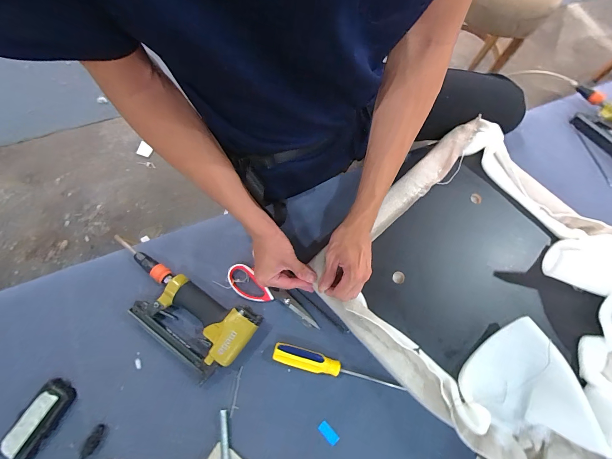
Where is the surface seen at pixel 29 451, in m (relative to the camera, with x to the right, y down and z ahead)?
(-0.411, 0.331, 0.419)

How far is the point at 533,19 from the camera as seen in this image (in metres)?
1.159

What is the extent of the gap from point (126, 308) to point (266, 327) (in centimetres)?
25.4

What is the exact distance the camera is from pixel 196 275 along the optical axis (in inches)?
20.32

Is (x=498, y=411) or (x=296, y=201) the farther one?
(x=296, y=201)

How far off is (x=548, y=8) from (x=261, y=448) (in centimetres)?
177.4

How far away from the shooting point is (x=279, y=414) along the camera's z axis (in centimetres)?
47.2

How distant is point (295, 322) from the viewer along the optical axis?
0.506m

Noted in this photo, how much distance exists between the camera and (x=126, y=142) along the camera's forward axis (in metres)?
1.460

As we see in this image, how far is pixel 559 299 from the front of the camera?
0.471 meters

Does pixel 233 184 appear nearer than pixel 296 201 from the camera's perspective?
Yes

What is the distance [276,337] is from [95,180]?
4.761 ft

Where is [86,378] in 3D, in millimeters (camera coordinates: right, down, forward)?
(-362, 246, 464)

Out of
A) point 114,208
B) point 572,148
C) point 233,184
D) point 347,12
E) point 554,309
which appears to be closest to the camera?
point 347,12

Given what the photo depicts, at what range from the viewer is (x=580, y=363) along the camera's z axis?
1.439 feet

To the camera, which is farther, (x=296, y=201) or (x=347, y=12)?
(x=296, y=201)

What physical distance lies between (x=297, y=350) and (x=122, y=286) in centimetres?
34.3

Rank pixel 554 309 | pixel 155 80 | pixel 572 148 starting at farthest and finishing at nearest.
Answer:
pixel 572 148, pixel 554 309, pixel 155 80

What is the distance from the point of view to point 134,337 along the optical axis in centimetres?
49.0

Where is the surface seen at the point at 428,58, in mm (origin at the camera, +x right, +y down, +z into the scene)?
(137, -193, 316)

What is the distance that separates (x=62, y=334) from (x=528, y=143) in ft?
3.475

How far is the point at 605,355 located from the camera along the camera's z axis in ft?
1.441

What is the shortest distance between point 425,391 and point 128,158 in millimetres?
1623
